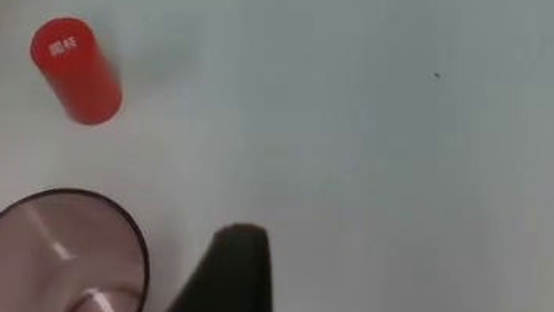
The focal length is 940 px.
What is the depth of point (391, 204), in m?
0.456
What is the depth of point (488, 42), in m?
0.498
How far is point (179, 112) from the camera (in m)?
0.483
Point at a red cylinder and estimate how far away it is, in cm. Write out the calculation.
Position in the image: (73, 69)
Edges: (51, 86), (104, 56)
Size in pixels = √((104 - 51)² + (86 - 56)²) = 61 px
True size ≈ 2.7 cm
Depth = focal length × true size / size in pixels = 940 × 2.7 / 61 = 41.6 cm
